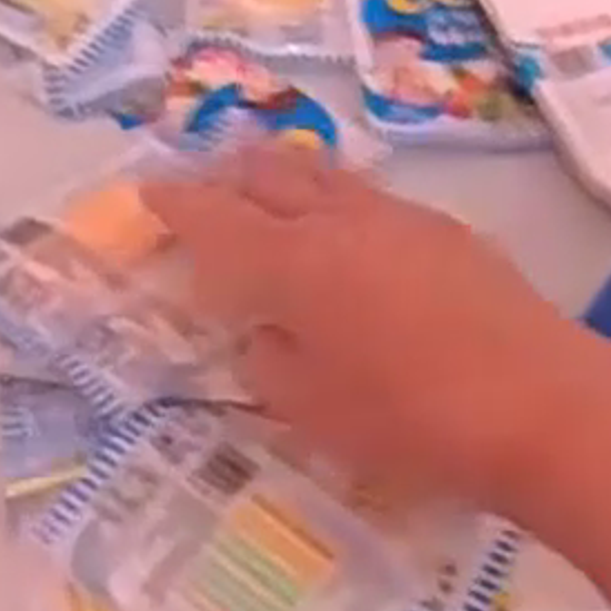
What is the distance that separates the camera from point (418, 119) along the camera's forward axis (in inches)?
21.96

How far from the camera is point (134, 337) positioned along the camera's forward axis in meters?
0.462

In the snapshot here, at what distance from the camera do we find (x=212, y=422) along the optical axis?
0.454 meters

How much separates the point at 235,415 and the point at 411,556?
6.5 cm

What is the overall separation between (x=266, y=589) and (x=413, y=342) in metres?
0.085

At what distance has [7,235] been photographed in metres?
0.499

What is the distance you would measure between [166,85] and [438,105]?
3.89 inches

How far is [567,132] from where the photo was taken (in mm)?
548

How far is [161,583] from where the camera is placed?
16.74 inches

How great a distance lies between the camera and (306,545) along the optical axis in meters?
0.432

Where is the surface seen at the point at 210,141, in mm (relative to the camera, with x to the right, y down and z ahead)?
(-33, -57, 542)

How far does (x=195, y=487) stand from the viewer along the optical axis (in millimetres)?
438

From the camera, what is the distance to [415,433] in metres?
0.389

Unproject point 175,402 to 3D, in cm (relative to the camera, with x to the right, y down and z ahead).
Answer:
(-3.9, 2.9, 45.8)

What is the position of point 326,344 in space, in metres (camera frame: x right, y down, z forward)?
(0.005, 0.010, 0.403)

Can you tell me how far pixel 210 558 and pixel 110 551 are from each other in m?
0.028
